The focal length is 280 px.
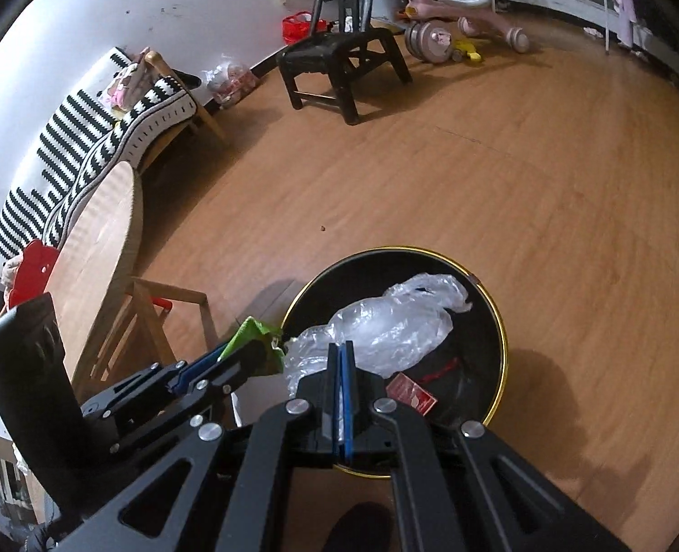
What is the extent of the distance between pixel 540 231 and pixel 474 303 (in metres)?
0.404

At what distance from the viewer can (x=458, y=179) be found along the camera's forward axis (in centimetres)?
63.0

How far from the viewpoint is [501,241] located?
1.720 ft

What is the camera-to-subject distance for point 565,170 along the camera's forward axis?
52.2 cm

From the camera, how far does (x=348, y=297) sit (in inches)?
14.24

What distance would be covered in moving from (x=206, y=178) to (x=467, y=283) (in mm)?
1211

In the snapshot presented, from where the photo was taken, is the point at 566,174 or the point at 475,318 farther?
the point at 566,174

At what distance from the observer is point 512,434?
1.190ft

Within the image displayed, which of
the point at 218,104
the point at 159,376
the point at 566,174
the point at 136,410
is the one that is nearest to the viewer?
the point at 136,410

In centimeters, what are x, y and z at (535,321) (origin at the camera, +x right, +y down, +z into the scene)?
(37.7, 8.5, 43.1)

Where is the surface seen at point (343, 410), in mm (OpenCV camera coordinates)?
(1, 44, 83)

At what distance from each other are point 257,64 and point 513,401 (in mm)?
2327

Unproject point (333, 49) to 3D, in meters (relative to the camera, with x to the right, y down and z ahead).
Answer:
(-0.018, -0.731, 0.677)

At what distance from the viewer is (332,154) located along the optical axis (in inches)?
33.02

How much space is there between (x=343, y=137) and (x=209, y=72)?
4.460ft

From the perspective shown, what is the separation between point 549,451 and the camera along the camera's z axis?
31.5cm

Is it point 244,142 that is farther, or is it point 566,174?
point 244,142

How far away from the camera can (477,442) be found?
6.0 cm

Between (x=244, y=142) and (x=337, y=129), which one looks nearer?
(x=337, y=129)

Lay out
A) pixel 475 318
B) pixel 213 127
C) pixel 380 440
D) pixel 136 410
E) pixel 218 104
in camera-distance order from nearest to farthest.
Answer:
pixel 380 440
pixel 136 410
pixel 475 318
pixel 213 127
pixel 218 104

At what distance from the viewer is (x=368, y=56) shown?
0.796 metres

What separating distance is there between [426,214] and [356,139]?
0.397 metres

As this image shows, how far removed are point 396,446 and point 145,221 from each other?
164.1 centimetres
